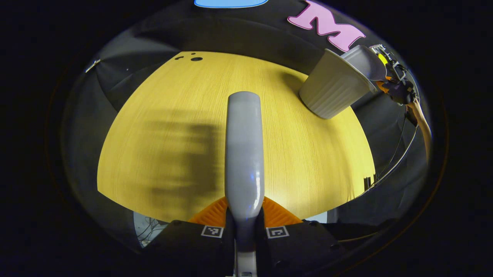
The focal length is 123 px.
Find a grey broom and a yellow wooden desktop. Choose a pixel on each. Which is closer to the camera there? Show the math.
Grey broom: pixel (244, 153), depth ≈ 11.1 cm
Yellow wooden desktop: pixel (154, 115), depth ≈ 23.1 cm
Compare the depths: 11.1 < 23.1
Answer: grey broom
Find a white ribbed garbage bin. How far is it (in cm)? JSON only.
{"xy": [331, 90], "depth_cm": 26.3}
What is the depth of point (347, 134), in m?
0.389
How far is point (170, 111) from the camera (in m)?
0.247
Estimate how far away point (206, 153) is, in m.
0.228
